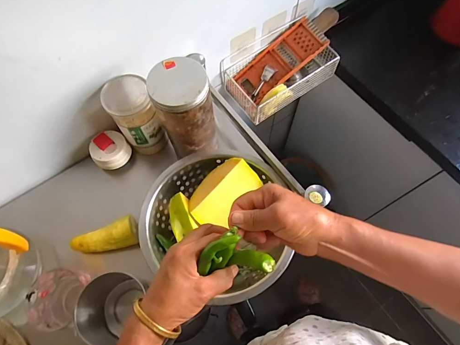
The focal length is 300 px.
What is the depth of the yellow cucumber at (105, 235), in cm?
53.9
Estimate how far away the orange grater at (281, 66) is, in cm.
73.1
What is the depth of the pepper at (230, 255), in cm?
32.0
